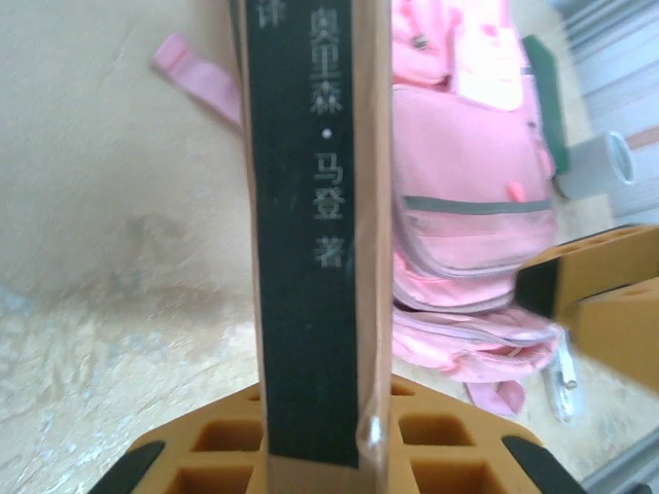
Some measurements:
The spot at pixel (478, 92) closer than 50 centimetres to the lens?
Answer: Yes
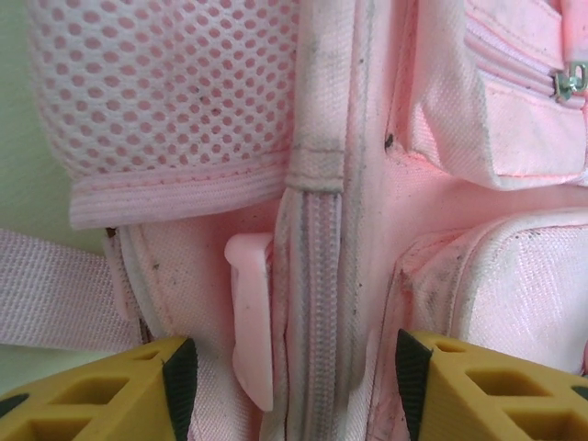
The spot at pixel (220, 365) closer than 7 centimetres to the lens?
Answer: No
